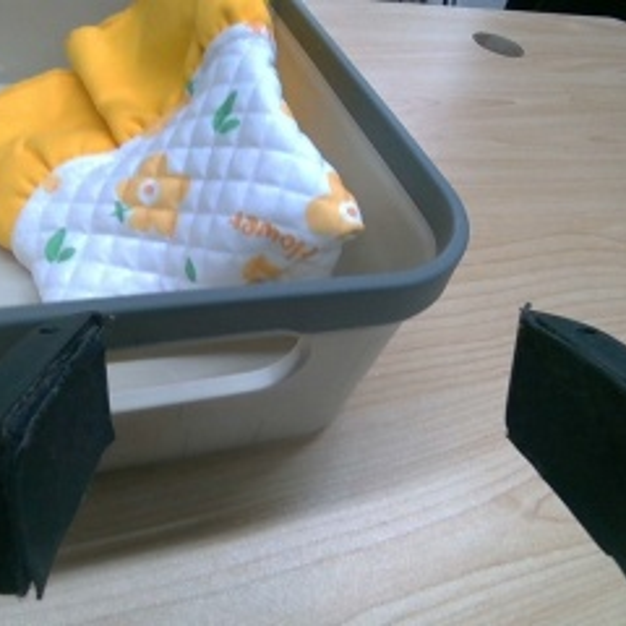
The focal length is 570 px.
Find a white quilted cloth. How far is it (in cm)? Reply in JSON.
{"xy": [215, 207], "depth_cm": 18.8}
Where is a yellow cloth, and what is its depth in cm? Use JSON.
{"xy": [63, 116], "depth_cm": 24.8}
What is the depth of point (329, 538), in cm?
18.4
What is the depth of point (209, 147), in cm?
19.4
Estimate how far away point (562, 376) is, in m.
0.084
